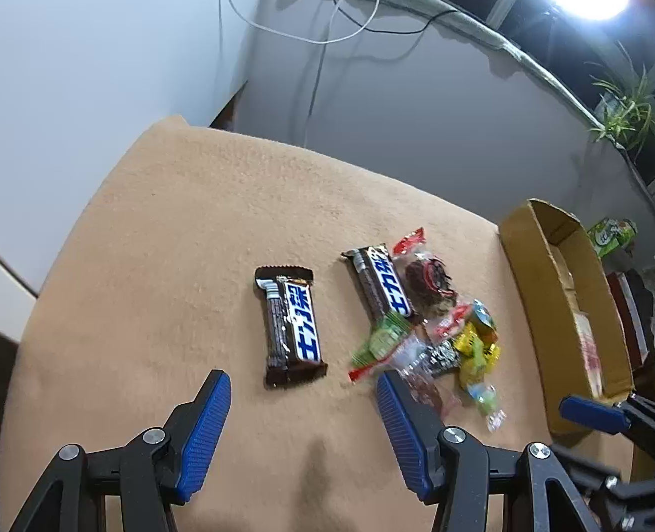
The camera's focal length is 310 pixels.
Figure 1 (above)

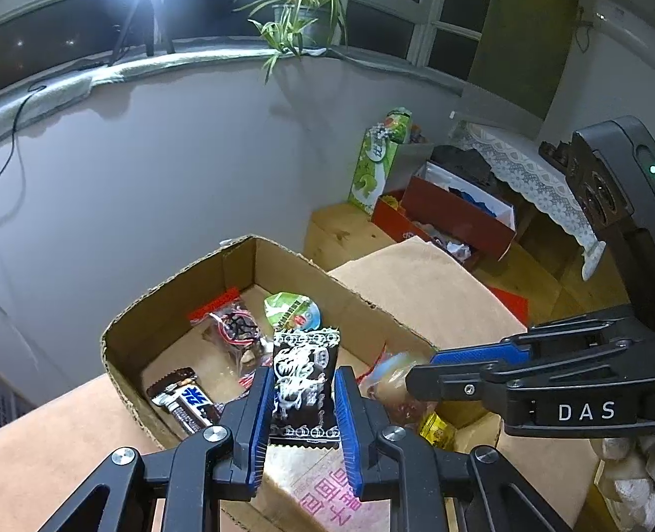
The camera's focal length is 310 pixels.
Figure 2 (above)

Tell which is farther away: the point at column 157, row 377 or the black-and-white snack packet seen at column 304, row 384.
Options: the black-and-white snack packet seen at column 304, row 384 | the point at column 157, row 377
the point at column 157, row 377
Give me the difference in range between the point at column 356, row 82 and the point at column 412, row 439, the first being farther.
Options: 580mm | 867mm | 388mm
580mm
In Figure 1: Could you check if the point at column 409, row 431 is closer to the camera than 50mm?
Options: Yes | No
No
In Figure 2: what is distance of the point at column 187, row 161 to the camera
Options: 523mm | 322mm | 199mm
523mm
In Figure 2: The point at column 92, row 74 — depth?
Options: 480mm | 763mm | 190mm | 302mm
302mm
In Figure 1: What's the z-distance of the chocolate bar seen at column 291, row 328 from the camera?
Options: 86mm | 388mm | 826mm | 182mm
182mm
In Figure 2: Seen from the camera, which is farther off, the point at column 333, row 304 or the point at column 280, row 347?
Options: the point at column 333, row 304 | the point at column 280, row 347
the point at column 333, row 304
